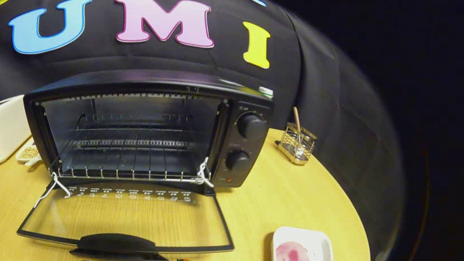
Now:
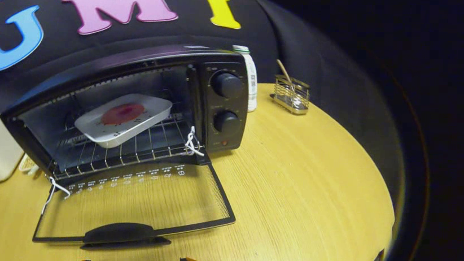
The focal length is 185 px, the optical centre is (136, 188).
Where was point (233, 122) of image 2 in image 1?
[245, 162]
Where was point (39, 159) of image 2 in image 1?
[46, 152]
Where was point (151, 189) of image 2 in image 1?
[151, 208]
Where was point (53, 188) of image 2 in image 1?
[53, 185]
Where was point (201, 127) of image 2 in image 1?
[213, 161]
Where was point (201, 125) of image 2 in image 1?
[214, 159]
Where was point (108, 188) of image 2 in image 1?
[110, 198]
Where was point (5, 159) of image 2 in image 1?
[5, 143]
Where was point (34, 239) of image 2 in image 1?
[19, 232]
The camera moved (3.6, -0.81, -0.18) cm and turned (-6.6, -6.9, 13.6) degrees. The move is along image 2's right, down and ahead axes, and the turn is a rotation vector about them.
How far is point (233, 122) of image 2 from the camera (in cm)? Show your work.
In image 1: (245, 162)
Lens distortion: too large to triangulate
Estimated depth ≈ 20.4 cm
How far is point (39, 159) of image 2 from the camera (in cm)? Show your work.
In image 1: (46, 152)
Lens distortion: too large to triangulate
Estimated depth ≈ 26.4 cm
